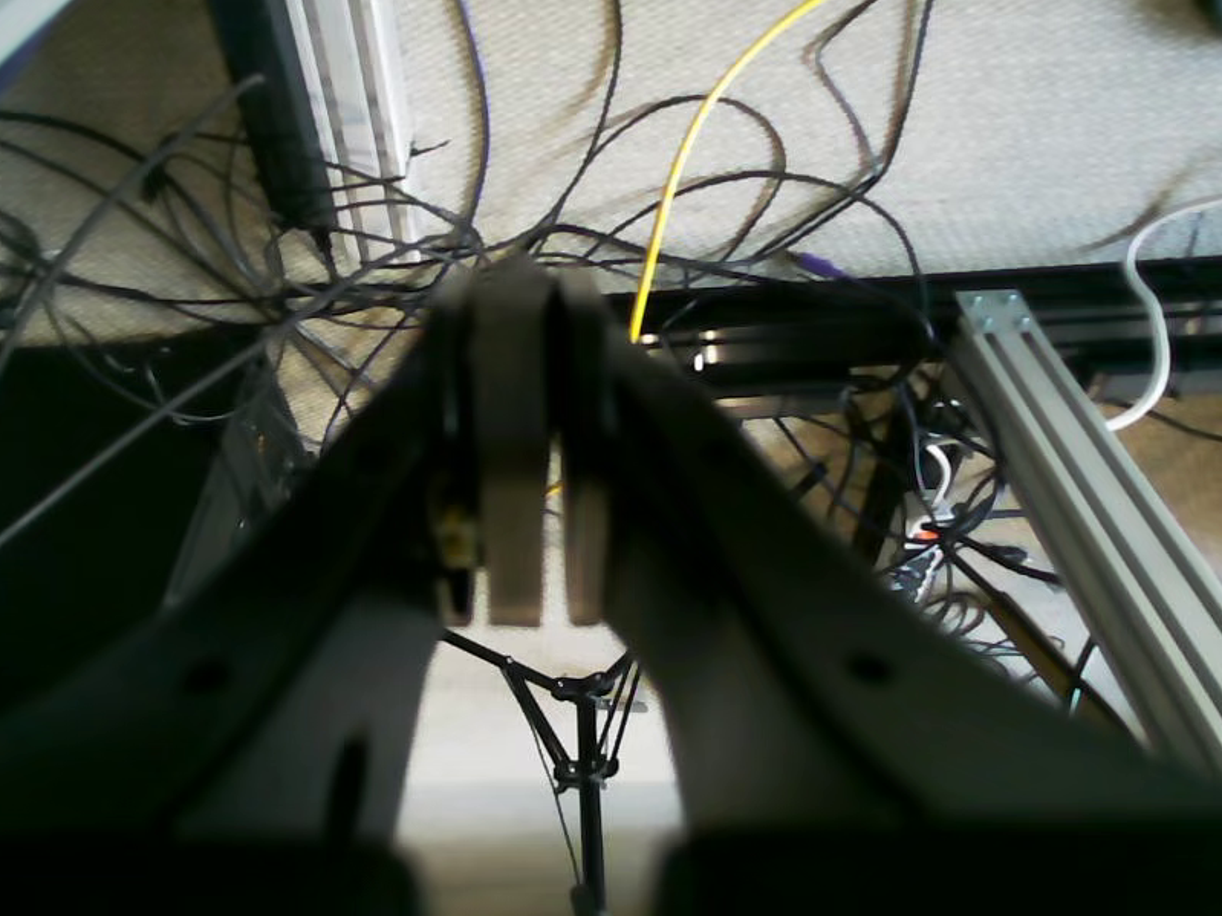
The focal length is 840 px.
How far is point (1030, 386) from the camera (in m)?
0.677
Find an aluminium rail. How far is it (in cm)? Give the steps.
Pixel: (1092, 509)
Edge pixels: (1105, 657), (1218, 582)
Apparent size = √((1218 − 1105)² + (657 − 582)²) = 136 px
True size ≈ 8.9 cm
Depth = focal length × true size / apparent size = 840 × 8.9 / 136 = 55.0 cm
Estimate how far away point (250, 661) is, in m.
0.060
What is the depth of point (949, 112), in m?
0.685
